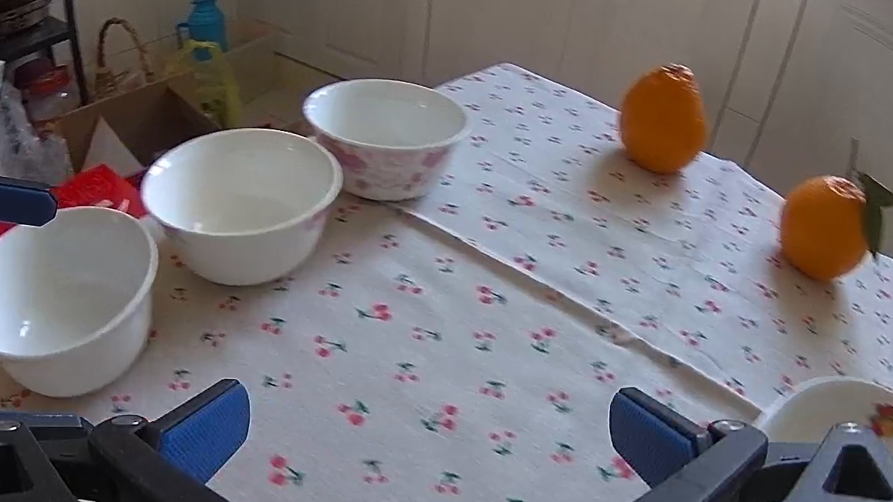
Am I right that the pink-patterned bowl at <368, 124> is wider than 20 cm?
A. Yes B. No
B
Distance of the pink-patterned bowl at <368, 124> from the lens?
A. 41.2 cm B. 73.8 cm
A
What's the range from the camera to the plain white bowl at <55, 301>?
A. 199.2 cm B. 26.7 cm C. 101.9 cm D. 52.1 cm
B
